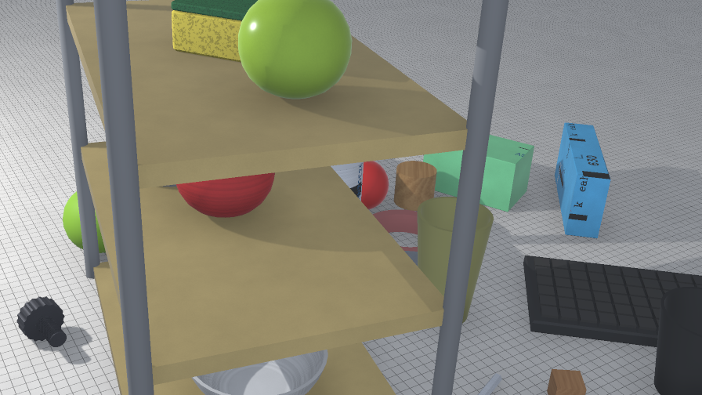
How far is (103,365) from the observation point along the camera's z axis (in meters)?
0.72

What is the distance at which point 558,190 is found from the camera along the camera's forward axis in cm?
108.4

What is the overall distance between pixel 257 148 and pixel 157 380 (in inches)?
6.34

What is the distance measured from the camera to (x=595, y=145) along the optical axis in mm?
1033

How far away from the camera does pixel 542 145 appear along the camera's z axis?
4.049ft

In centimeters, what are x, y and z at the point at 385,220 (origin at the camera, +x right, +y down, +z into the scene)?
(4.1, 2.7, 95.5)

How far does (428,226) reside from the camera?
0.75 metres

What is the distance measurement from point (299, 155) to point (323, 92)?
0.08 metres

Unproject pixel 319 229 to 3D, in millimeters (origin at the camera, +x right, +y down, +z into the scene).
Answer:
(-26, 26, 659)

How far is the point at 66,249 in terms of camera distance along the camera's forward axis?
0.89 meters

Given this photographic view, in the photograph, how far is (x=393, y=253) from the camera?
0.63m

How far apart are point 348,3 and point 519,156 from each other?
1.05m

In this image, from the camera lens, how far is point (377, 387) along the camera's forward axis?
27.38 inches

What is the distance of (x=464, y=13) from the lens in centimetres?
193.7

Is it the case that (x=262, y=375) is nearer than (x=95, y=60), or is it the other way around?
(x=95, y=60)

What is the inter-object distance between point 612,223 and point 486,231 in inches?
13.06

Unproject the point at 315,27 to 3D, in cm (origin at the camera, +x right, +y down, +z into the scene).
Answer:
(-2.2, -10.5, 49.6)

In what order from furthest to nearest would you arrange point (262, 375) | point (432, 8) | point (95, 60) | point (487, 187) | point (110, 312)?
point (432, 8), point (487, 187), point (110, 312), point (262, 375), point (95, 60)

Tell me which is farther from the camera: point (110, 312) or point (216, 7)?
point (110, 312)

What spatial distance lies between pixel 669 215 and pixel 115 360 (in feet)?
2.35

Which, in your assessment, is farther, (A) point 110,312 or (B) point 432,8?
(B) point 432,8

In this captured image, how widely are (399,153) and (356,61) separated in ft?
0.48

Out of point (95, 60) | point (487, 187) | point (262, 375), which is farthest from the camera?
point (487, 187)
